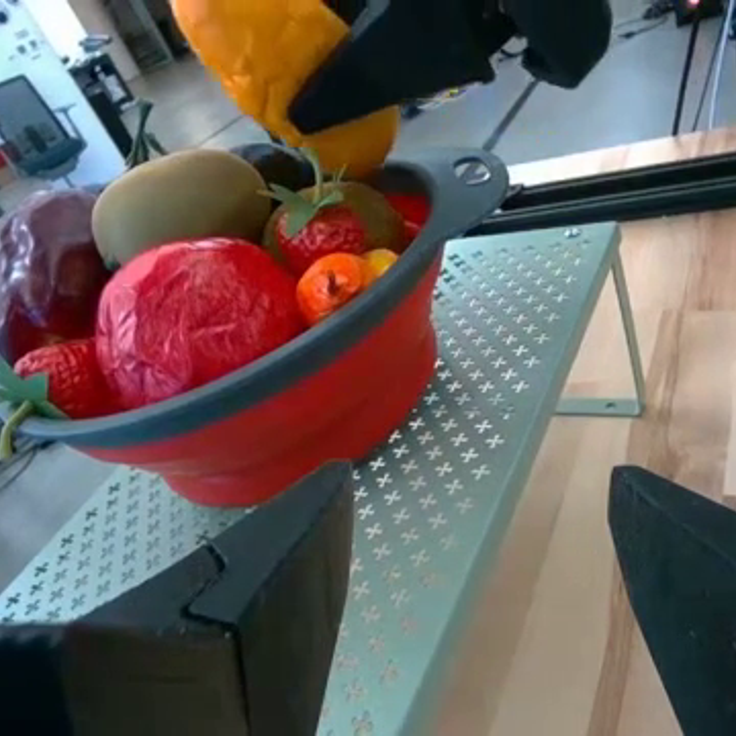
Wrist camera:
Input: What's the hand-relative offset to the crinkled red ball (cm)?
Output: left 8.4, then up 0.4, then forward 11.2
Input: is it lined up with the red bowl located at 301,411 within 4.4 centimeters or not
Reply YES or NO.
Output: NO
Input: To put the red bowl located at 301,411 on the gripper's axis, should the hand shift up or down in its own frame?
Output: down
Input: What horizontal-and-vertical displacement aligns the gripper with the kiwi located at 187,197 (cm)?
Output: left 9.9, then up 3.3
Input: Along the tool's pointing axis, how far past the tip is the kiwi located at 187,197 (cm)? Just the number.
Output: 15.8
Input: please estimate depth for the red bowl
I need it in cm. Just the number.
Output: 22.8
